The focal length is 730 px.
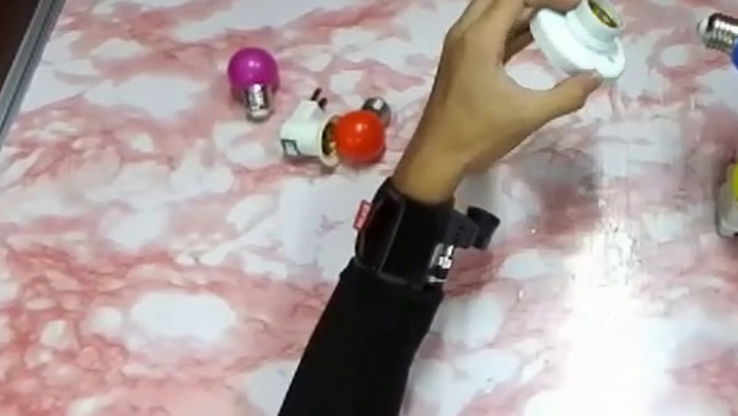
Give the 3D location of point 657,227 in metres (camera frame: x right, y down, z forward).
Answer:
(0.239, 0.019, 0.585)

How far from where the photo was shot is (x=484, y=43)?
1.479 feet

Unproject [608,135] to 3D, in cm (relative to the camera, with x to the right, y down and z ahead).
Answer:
(21.2, -6.2, 62.7)

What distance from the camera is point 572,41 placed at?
0.460 metres

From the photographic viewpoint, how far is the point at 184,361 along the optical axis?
640 millimetres

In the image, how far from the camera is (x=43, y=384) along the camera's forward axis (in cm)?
65.7

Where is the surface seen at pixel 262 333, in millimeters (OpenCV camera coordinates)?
(-79, 96, 632)

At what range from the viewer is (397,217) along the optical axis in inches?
18.15

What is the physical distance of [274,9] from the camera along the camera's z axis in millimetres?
757

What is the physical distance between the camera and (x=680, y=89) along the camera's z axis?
626mm

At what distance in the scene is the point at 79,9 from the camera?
80.8 cm

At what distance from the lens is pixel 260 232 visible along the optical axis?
667 millimetres
